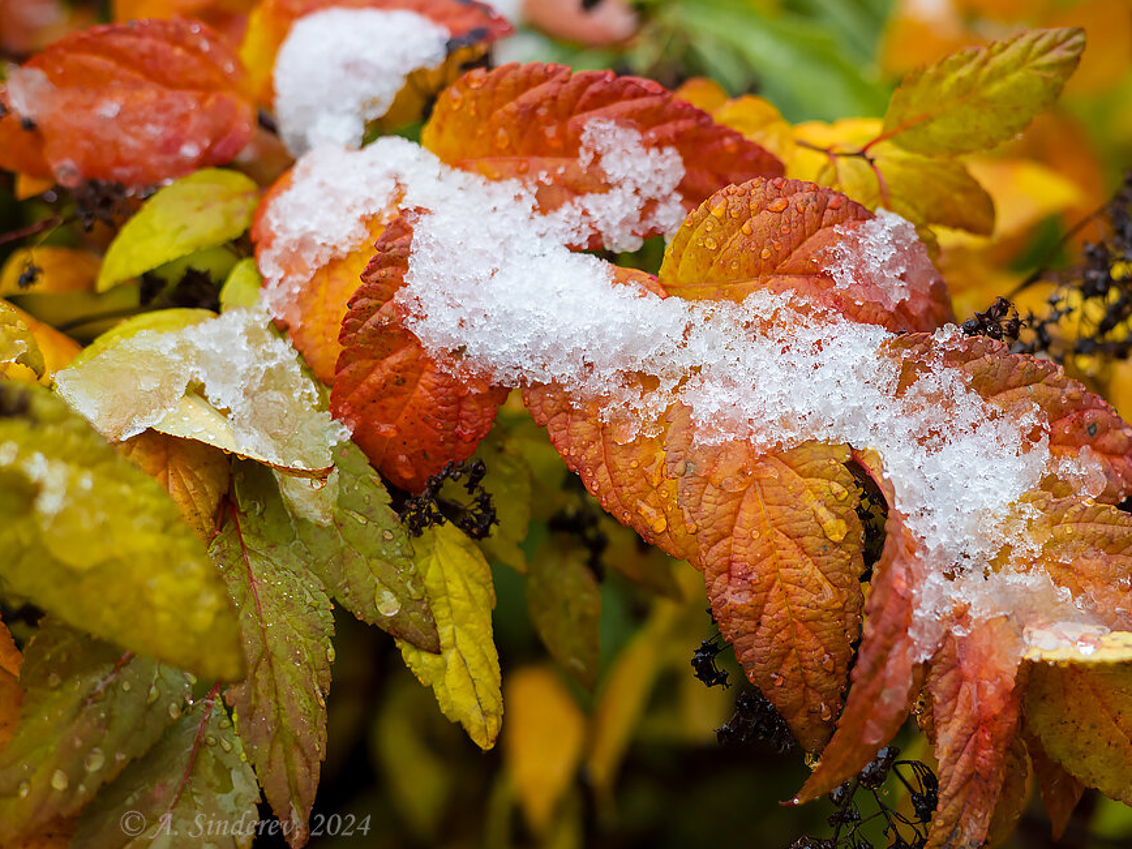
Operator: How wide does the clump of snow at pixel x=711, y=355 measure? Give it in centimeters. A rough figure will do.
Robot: 4 centimeters
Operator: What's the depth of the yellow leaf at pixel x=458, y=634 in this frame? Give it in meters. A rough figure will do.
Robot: 0.17 meters
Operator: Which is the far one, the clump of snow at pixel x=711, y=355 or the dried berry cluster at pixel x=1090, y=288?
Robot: the dried berry cluster
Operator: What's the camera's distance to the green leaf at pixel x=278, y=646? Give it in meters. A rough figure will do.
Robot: 0.16 meters
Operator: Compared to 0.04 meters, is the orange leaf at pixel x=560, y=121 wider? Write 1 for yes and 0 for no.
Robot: 0
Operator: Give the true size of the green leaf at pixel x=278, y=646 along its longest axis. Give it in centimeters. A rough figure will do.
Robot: 5 centimeters
